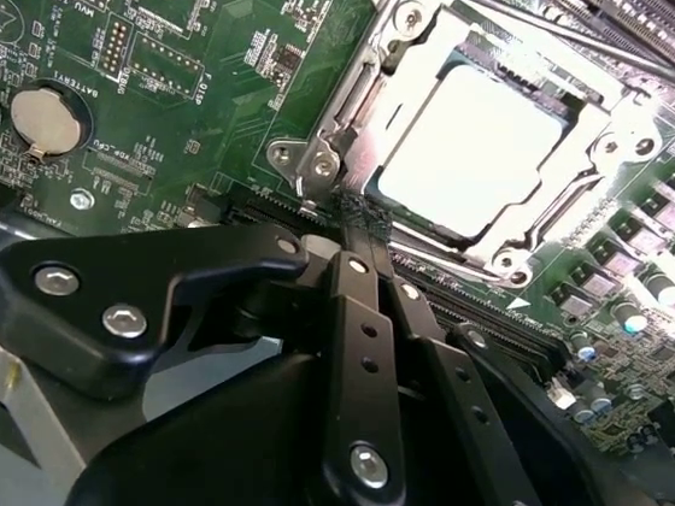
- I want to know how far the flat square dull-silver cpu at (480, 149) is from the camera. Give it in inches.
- About 5.5 inches.
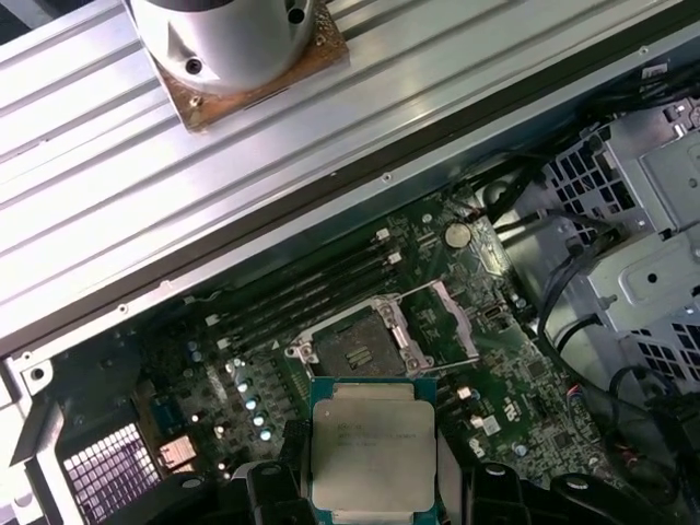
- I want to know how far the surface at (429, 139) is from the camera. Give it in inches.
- About 8.0 inches.
